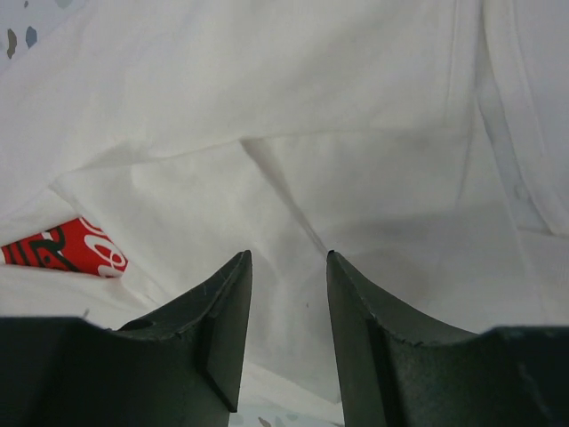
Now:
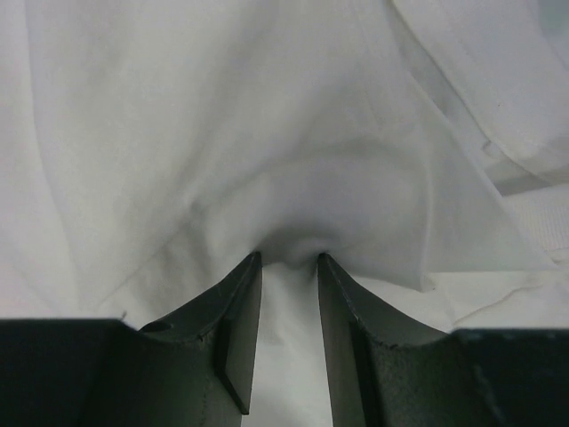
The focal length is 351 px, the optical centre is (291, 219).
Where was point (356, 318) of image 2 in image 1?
on the gripper
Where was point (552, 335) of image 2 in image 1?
on the gripper
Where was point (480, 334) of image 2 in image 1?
on the gripper
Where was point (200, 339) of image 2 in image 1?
on the gripper
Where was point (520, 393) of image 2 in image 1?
on the gripper
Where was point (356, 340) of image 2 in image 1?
on the gripper
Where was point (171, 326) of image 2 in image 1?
on the gripper
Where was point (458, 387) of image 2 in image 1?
on the gripper
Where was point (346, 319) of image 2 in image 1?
on the gripper
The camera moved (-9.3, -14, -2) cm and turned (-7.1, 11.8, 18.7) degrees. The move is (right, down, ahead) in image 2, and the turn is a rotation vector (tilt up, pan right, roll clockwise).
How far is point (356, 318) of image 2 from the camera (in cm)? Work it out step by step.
Same point in image 1: it moves with the camera, so can't triangulate
Estimated depth ≈ 7.9 cm
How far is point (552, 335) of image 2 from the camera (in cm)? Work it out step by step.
Same point in image 1: it moves with the camera, so can't triangulate
Estimated depth ≈ 3.3 cm
